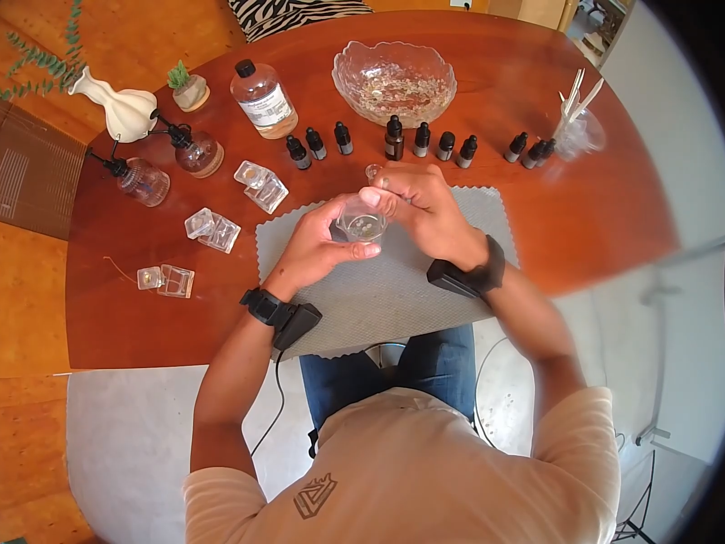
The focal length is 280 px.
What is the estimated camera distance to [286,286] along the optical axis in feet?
1.05

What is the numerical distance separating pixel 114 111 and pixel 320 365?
2.480 ft

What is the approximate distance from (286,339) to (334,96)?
16.33 inches

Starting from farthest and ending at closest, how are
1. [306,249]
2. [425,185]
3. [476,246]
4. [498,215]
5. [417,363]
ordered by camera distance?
[417,363] → [498,215] → [306,249] → [476,246] → [425,185]

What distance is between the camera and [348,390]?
1.825ft

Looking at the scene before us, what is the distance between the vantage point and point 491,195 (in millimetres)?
384

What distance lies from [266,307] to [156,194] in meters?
0.36

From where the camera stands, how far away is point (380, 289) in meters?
0.38

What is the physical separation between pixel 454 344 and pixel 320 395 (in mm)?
320

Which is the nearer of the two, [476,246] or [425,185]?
[425,185]

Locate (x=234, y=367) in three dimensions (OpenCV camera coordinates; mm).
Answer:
(-161, 122, 313)

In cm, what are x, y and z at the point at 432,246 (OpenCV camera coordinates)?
(6.5, -2.4, 25.3)

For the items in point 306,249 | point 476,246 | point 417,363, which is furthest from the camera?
point 417,363

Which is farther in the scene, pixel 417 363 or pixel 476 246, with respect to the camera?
pixel 417 363

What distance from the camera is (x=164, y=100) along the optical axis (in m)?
0.46

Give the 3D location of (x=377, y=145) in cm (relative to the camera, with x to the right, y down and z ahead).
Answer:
(3.0, -20.8, 43.0)

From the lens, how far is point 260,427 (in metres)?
1.04

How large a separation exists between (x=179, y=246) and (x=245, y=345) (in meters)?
0.26

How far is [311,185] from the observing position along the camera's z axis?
1.392ft

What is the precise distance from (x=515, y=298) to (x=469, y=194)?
173 mm

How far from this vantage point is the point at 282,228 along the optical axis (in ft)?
1.31

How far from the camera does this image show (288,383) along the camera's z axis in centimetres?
107.0
